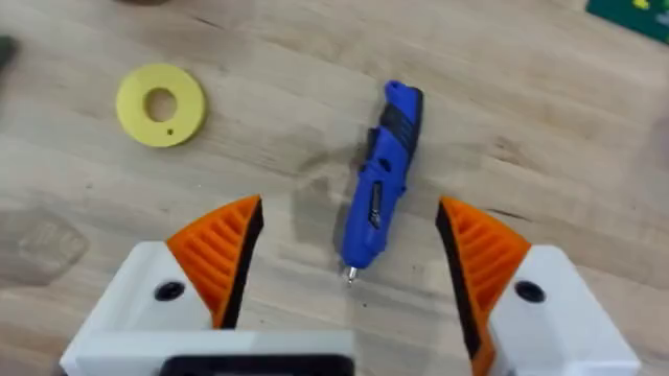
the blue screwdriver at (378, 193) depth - 40 centimeters.
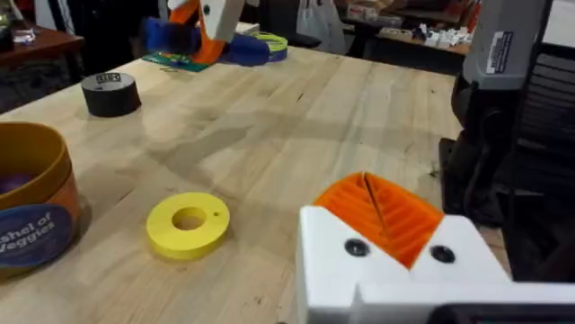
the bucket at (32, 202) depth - 28 centimeters.
